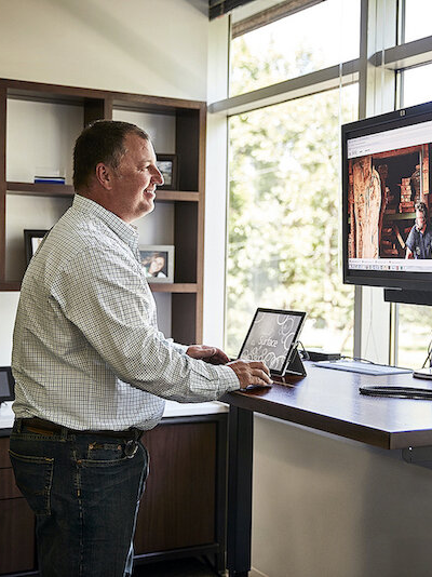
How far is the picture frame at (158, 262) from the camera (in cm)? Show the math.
Edges: (156, 245), (156, 282)
Real size ~ 17.5 cm
Size in the image = 282 - 245 = 37 px
Focal length ~ 860 px
Distance = focal length * real size / size in the image = 860 * 17.5 / 37 = 406.8 cm
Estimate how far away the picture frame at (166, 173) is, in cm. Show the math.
Edges: (166, 153), (167, 190)
Real size ~ 17.1 cm
Size in the image = sqrt((167 - 166)**2 + (190 - 153)**2) = 37 px
Distance = focal length * real size / size in the image = 860 * 17.1 / 37 = 397.5 cm
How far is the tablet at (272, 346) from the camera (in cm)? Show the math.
Edges: (298, 311), (271, 376)
Real size ~ 20.1 cm
Size in the image = sqrt((298 - 271)**2 + (376 - 311)**2) = 70 px
Distance = focal length * real size / size in the image = 860 * 20.1 / 70 = 246.9 cm
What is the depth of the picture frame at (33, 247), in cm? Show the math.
Edges: (29, 229), (29, 262)
Real size ~ 14.7 cm
Size in the image = 262 - 229 = 33 px
Distance = focal length * real size / size in the image = 860 * 14.7 / 33 = 383.1 cm
